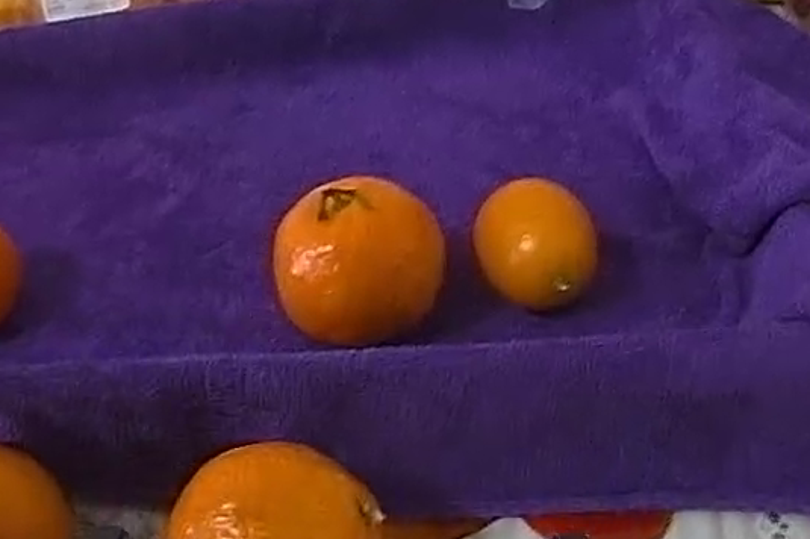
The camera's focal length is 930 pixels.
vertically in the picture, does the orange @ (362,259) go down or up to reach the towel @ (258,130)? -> up
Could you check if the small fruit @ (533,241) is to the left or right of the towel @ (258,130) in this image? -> right
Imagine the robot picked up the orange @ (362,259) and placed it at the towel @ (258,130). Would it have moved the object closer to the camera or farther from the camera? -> farther
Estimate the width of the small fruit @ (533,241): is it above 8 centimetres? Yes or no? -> no
